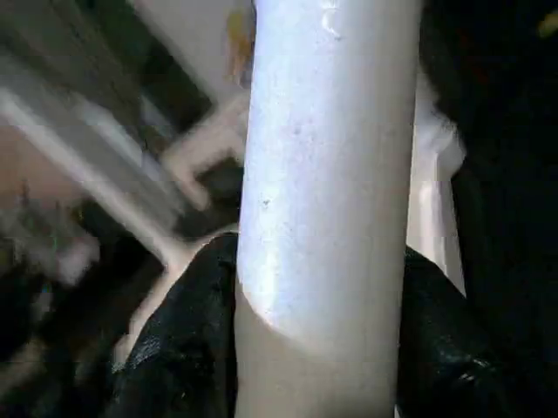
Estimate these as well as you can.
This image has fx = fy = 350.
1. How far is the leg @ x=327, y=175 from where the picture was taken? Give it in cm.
6.8 centimetres
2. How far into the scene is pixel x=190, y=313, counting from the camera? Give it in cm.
7.1 centimetres
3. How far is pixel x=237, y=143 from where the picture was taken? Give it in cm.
89.2 centimetres
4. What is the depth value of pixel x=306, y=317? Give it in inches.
2.7 inches
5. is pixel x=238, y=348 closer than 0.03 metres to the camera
no
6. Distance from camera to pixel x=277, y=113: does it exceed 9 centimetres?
no
